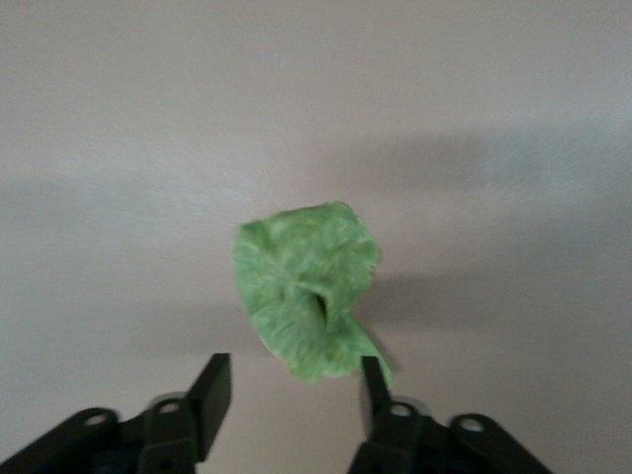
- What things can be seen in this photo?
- A leafy piece, gripper fingers, a plain surface
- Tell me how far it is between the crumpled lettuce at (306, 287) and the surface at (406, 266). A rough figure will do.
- 65 mm
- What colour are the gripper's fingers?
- The gripper's fingers are black.
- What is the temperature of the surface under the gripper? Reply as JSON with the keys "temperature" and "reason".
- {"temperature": null, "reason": "The photo can't show how warm or cold the surface is."}
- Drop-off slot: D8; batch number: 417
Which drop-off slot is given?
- Slot D8
